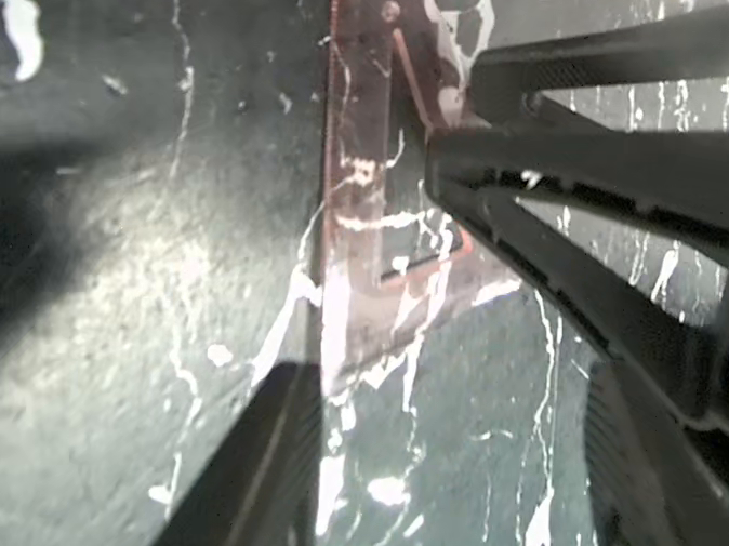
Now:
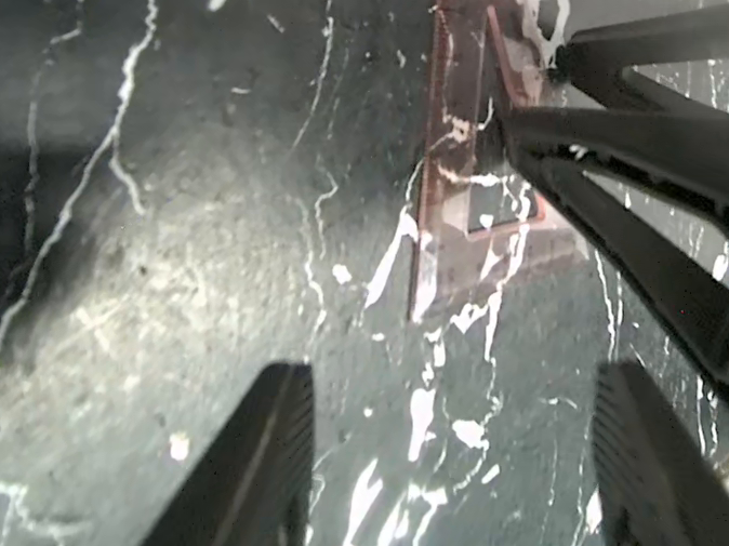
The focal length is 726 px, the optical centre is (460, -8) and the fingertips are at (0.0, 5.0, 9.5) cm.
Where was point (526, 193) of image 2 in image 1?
[447, 227]
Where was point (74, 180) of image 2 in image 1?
out of view
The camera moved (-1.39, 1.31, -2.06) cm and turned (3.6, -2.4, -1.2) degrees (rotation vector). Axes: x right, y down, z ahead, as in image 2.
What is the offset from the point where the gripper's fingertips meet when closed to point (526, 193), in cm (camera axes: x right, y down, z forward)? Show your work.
In image 1: (447, 227)
Lens distortion: small
With the camera's turn undone = (447, 227) rotated by (-3.6, 2.4, 1.2) degrees = (472, 278)
Shift in y = 278 − 193 = 85 px
Pixels from centre = 278 − (-8) = 286 px
Depth = (focal length × move down − pixels from centre × move ahead) / shift = (726 × 1.31 − 286 × (-2.06)) / 85 = (951.06 − (-589.16)) / 85 = 1540.22 / 85 = 18.1 cm
Right of the camera ≈ 1.6 cm
Down from the camera ≈ 4.7 cm
Offset = (right, down, depth) − fingertips = (1.6, 4.7, 18.1) − (0.0, 5.0, 9.5) = (1.6, -0.3, 8.6) cm
Between the fingers? no
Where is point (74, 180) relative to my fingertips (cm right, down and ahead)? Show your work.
In image 1: out of view, so can't triangulate
Depth by eye ≈ 10.4 cm
Right of the camera ≈ -5.5 cm
Down from the camera ≈ 2.5 cm
Offset = (right, down, depth) − fingertips = (-5.5, 2.5, 10.4) − (0.0, 5.0, 9.5) = (-5.5, -2.5, 0.9) cm
Between the fingers? no
